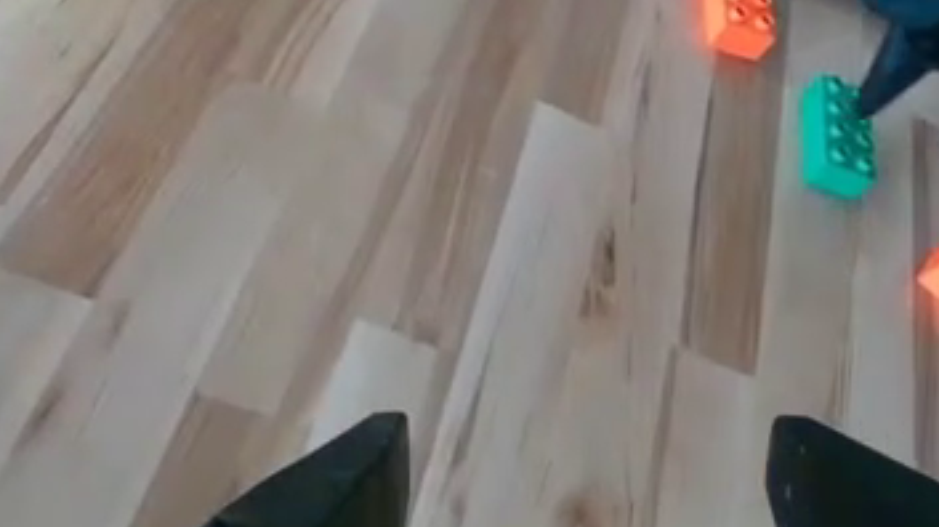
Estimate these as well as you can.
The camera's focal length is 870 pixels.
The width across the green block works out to 3.9 centimetres.
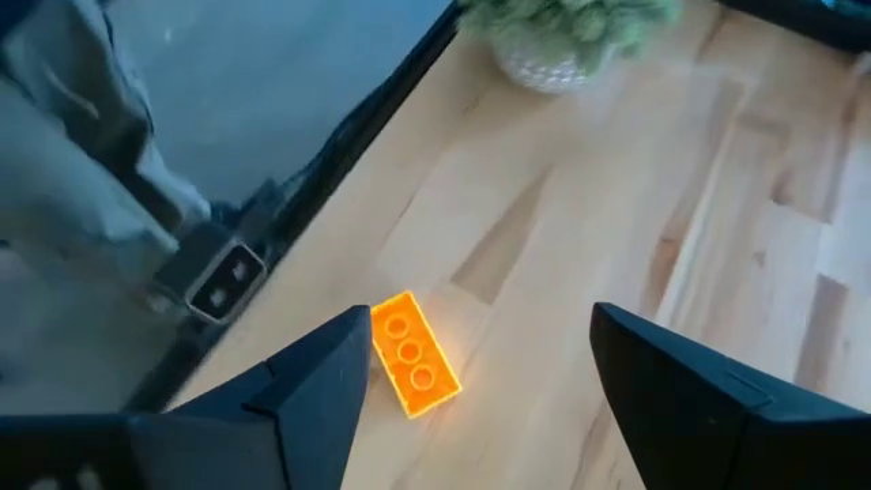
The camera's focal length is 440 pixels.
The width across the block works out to 3.3 centimetres.
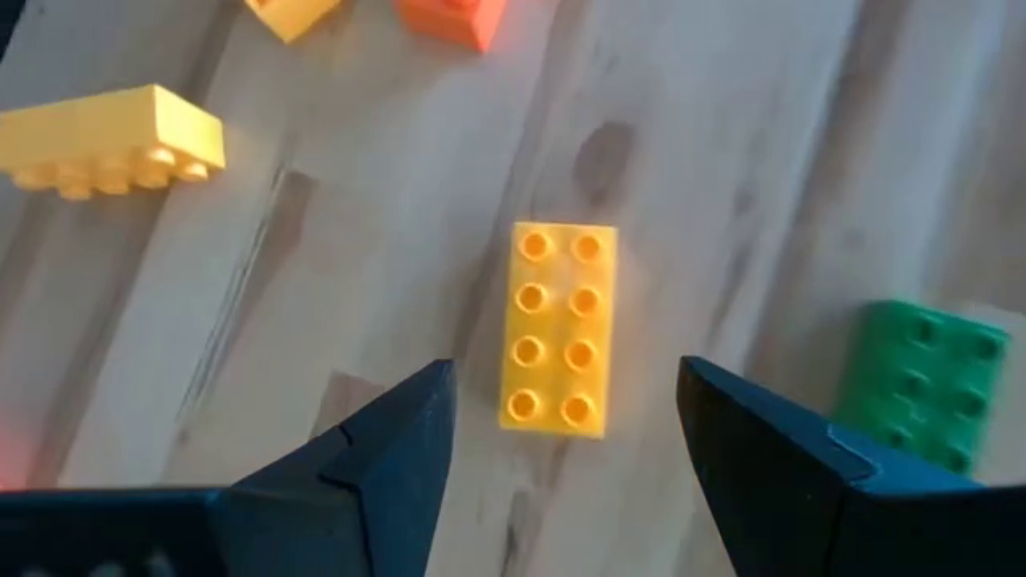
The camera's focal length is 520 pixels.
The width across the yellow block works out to 3.2 centimetres.
